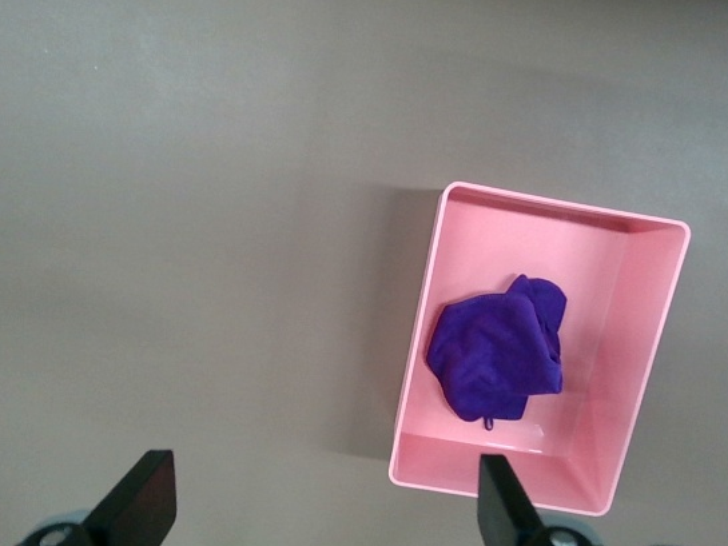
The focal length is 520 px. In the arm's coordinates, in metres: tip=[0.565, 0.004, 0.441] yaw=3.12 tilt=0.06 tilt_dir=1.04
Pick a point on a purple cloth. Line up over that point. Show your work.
Purple cloth: at (492, 355)
Spot straight below the gripper: (364, 265)
Offset right in the image ~ 0.143 m
Offset up in the image ~ -0.099 m
Image right, in the arm's axes = (cos(yaw), sin(yaw)) = (cos(3.12), sin(3.12)) = (-1.000, 0.022)
Image up, in the arm's axes = (-sin(yaw), cos(yaw)) = (-0.022, -1.000)
Move = offset right * image right + offset up * image up = 0.143 * (-1.000, 0.022) + (-0.099) * (-0.022, -1.000) = (-0.141, 0.102) m
Target = tip + move = (0.565, 0.004) + (-0.141, 0.102) = (0.424, 0.106) m
Distance to move = sqrt((-0.141)**2 + 0.102**2) = 0.174 m
Already lined up (within 0.02 m)? 0.174 >= 0.02, so no
